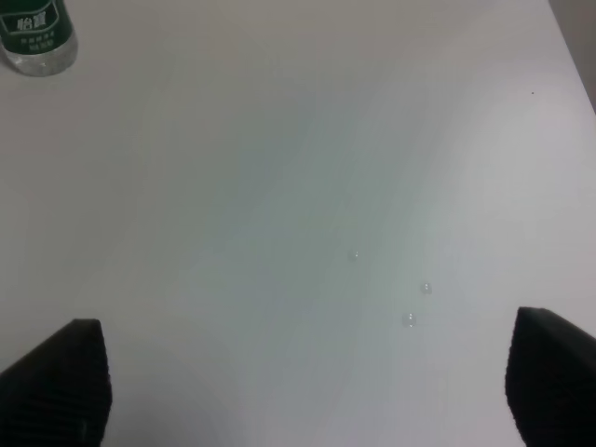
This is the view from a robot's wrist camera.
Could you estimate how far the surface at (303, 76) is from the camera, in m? roughly 0.491 m
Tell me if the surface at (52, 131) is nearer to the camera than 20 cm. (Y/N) N
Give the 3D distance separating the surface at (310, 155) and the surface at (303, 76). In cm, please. roughly 9.1 cm
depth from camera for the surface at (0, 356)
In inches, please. roughly 13.0 in
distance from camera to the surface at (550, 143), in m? roughly 0.467 m
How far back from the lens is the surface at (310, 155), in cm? roughly 43.9 cm
